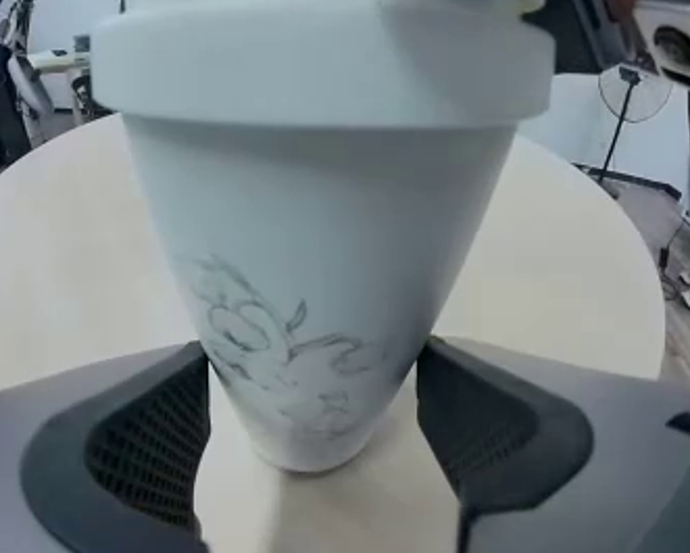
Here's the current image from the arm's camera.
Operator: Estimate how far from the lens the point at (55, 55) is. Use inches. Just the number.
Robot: 69.3
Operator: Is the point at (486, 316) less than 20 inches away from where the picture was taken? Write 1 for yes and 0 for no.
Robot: 1
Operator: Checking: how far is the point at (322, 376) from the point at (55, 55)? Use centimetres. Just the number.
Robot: 380.5
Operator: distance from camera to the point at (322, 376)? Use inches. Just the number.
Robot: 2.7
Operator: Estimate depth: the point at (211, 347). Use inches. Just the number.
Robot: 2.9
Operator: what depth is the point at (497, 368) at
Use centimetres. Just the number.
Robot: 7.3
